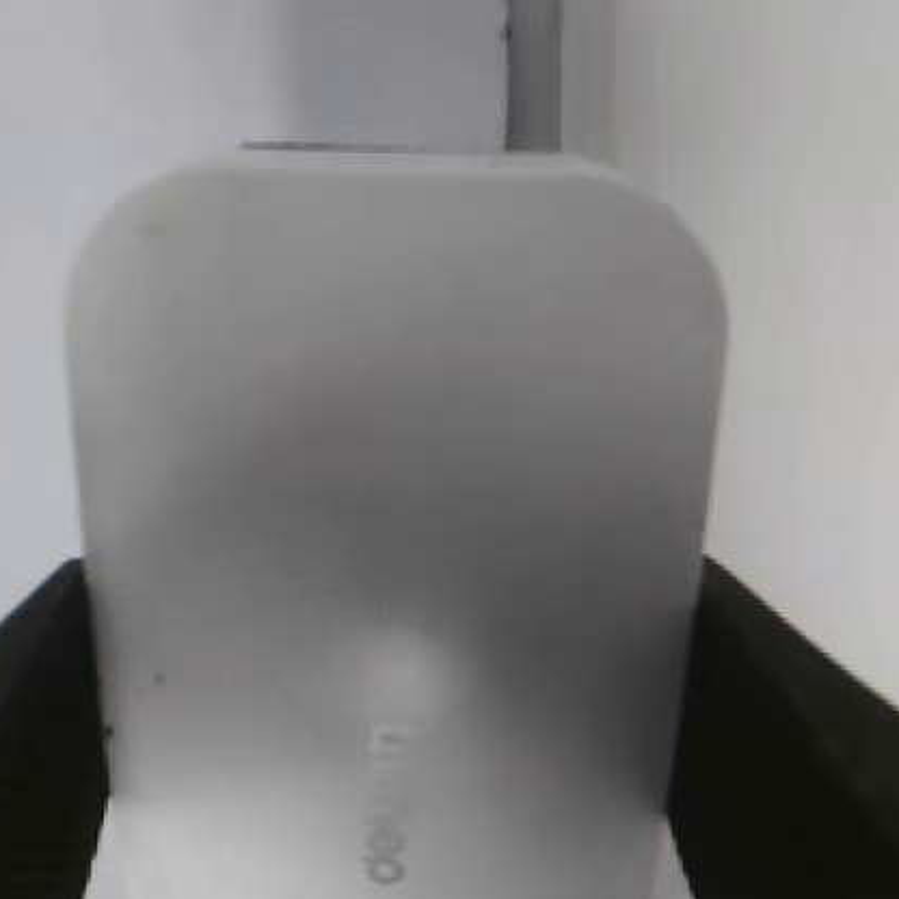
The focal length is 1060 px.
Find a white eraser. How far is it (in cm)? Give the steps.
Location: (392, 554)
Edge pixels: (85, 557), (699, 557)
Size in pixels = 699 - 85 = 614 px
Real size ~ 6.3 cm
Distance = focal length * real size / size in pixels = 1060 * 6.3 / 614 = 10.9 cm
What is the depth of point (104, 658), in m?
0.107
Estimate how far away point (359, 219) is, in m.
0.096
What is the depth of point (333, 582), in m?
0.107
